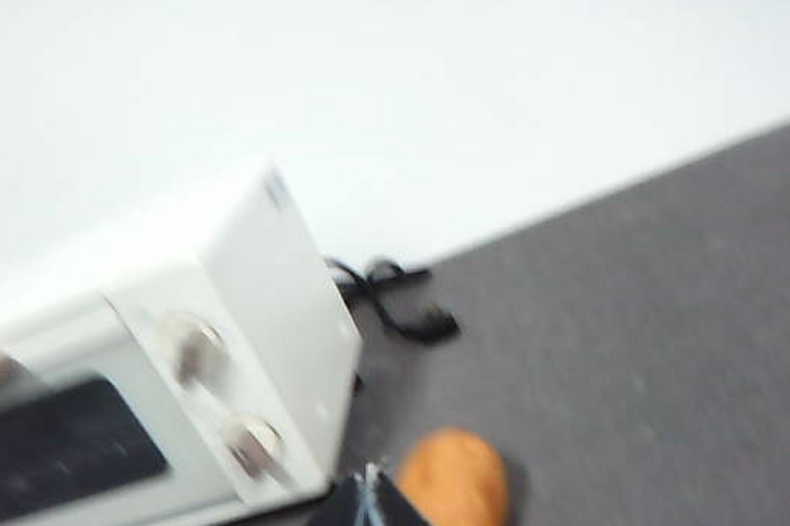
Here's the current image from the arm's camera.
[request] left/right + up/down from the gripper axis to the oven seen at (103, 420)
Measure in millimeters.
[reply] left 175 mm, then down 129 mm
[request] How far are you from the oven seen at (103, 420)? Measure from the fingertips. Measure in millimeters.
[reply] 362 mm
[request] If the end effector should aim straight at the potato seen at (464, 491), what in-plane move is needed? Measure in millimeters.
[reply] right 52 mm, then down 130 mm
